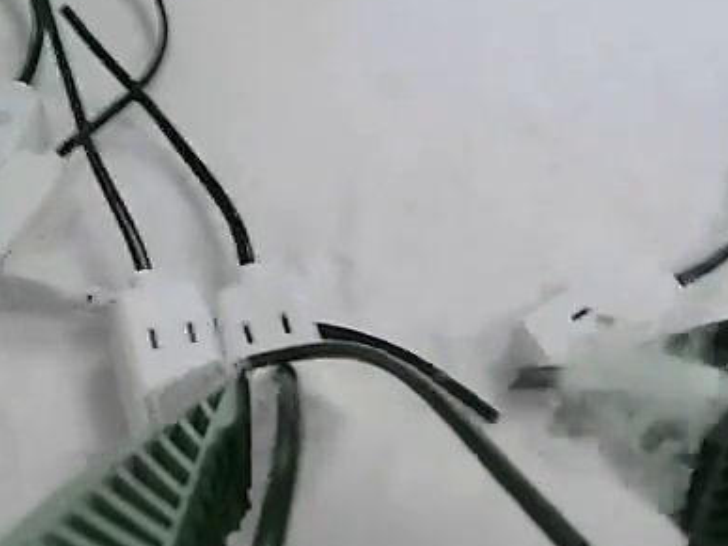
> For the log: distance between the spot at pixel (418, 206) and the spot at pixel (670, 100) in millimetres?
approx 113 mm
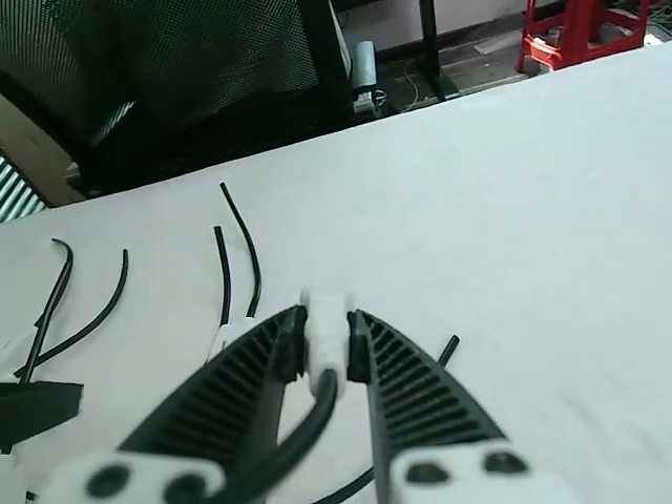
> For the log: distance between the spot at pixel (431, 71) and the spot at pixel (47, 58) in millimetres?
approx 1644 mm
